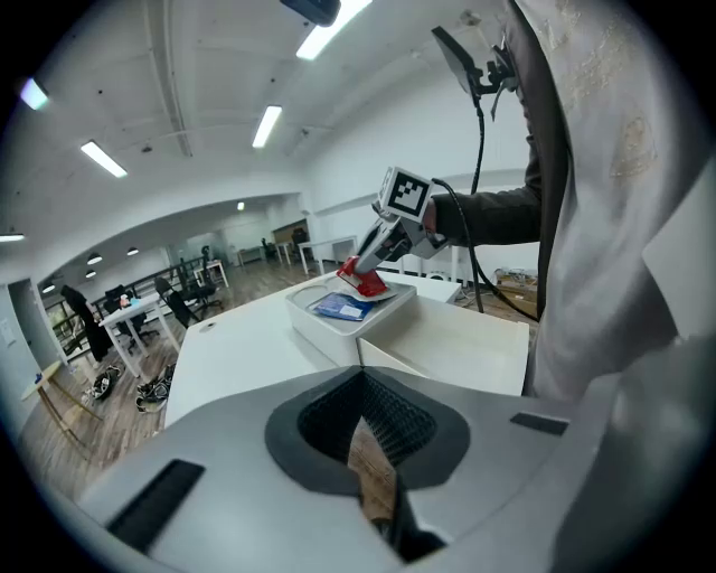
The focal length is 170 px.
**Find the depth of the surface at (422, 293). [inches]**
19.0 inches

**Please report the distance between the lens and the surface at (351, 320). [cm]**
26.0 centimeters

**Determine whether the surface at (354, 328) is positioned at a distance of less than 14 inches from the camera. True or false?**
True

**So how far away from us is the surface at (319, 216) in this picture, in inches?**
171.1 inches

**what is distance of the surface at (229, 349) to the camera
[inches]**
13.6 inches

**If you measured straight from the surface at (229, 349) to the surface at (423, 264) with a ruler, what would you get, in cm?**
264.7 centimeters

